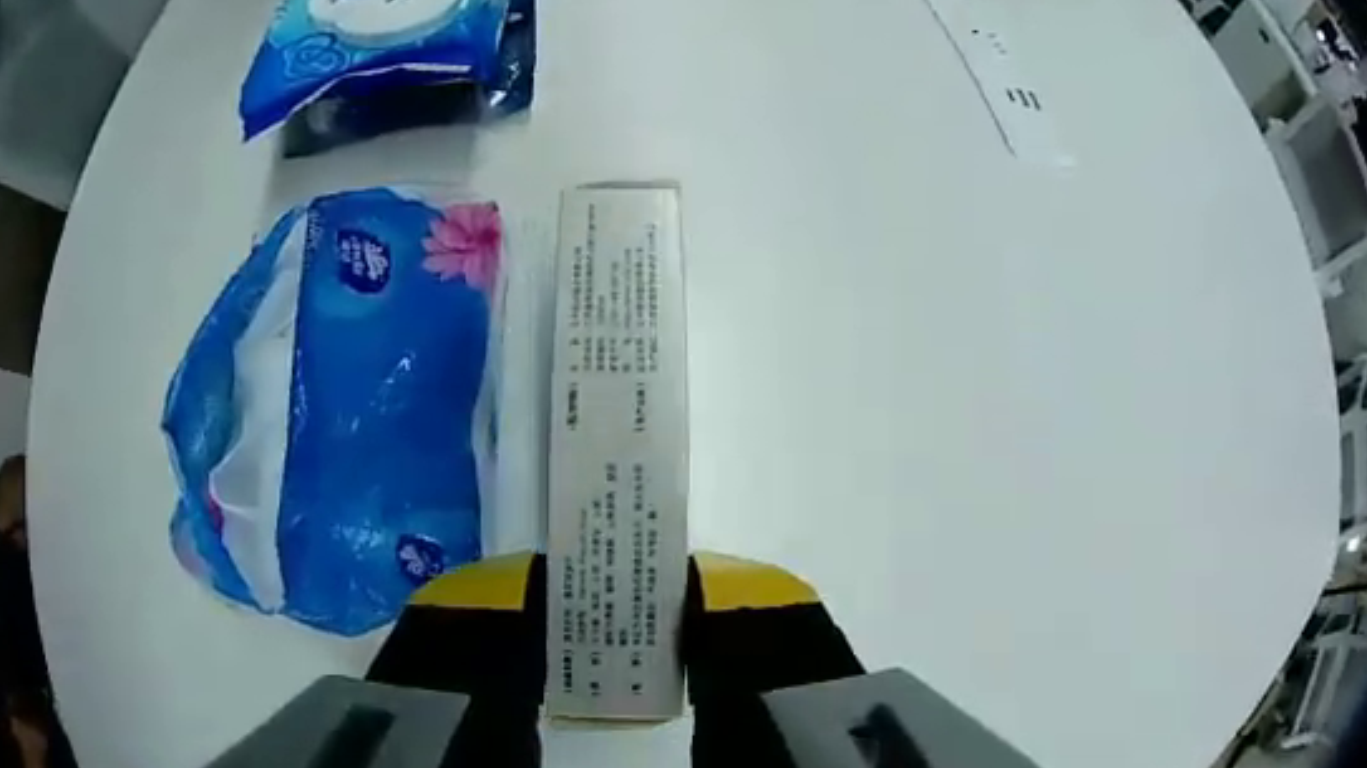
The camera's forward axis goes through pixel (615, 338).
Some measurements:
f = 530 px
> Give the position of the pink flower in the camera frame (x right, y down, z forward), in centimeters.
(-4.2, -2.2, 14.6)
